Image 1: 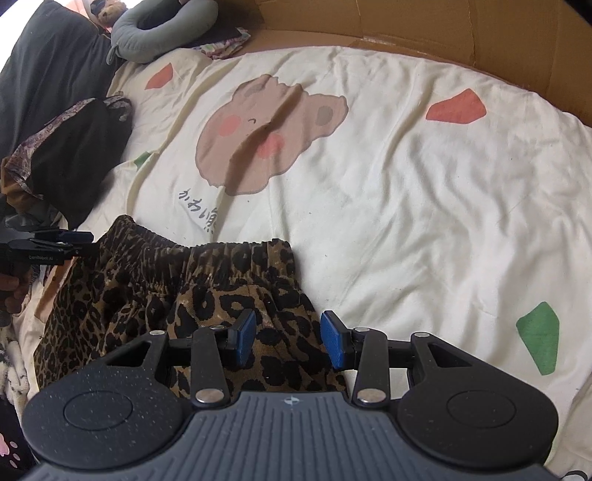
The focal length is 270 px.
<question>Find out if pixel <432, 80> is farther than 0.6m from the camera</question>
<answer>nope</answer>
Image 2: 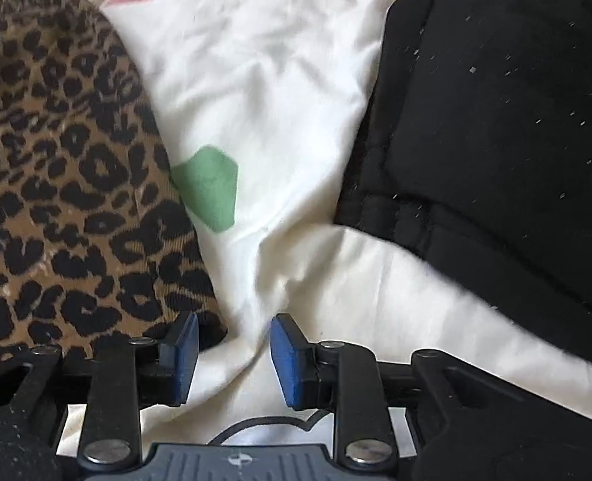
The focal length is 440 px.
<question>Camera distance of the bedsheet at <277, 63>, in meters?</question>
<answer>0.297m</answer>
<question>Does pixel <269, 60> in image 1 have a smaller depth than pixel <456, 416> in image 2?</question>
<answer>nope</answer>
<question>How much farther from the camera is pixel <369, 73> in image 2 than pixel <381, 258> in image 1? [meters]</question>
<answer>0.070m</answer>
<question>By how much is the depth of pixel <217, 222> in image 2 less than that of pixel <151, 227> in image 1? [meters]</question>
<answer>0.094m</answer>
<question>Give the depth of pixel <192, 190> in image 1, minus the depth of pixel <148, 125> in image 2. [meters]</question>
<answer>0.074m</answer>
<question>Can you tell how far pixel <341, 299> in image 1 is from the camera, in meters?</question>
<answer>0.212m</answer>
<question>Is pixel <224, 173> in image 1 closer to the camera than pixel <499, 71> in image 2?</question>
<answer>nope</answer>
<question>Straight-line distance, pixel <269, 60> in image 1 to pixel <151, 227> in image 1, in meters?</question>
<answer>0.333m</answer>
